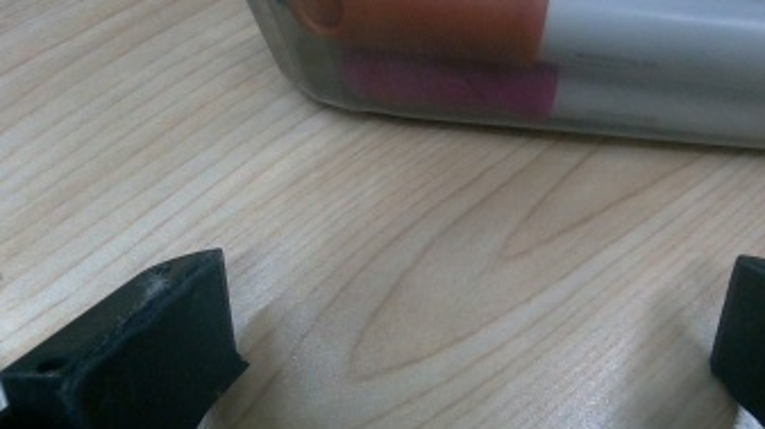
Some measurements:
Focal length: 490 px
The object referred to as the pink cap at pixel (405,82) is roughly 4.6 cm long.
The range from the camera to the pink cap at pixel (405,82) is 10.6 cm.
